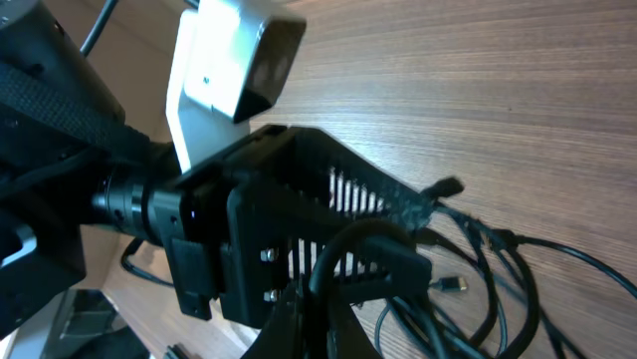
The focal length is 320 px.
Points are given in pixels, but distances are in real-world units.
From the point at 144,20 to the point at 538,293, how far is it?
3.269ft

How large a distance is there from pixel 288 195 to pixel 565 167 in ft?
1.109

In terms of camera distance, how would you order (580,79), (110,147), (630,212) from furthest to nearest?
(580,79) > (630,212) > (110,147)

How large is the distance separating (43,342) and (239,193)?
9.031 feet

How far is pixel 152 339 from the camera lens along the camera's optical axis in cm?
68.2

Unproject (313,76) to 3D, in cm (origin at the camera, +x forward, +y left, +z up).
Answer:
(58.1, 0.4, 18.4)

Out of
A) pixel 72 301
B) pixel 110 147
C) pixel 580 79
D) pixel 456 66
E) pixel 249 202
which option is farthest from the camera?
pixel 72 301

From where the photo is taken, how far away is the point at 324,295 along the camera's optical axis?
8.2 cm

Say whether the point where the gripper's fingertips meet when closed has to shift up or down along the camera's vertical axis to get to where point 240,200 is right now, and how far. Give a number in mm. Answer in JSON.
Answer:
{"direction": "up", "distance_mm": 27}

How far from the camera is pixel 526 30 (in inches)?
15.04

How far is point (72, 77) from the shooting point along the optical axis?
0.463 feet

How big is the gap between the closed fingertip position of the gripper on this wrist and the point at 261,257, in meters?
0.035

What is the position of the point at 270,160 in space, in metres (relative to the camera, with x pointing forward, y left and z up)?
(0.145, 0.020, 0.008)

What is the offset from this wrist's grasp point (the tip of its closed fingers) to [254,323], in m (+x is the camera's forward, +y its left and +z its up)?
(0.037, 0.025, -0.025)

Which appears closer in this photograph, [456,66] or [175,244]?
[175,244]

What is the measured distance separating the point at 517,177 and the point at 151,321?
74.5cm

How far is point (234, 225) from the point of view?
113 mm

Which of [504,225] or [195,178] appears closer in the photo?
[195,178]

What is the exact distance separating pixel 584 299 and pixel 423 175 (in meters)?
0.200

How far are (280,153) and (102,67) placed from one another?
2.793 ft

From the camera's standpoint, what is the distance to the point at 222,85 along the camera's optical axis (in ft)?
0.372

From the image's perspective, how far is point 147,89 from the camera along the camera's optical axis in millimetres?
875

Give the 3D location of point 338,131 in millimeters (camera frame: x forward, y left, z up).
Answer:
(516, -38, 76)

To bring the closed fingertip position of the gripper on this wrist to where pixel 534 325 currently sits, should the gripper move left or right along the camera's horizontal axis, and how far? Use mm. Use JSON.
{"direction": "right", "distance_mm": 211}

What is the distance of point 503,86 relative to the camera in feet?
1.255

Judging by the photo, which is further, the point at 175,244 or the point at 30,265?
the point at 30,265

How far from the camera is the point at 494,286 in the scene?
13.18 inches
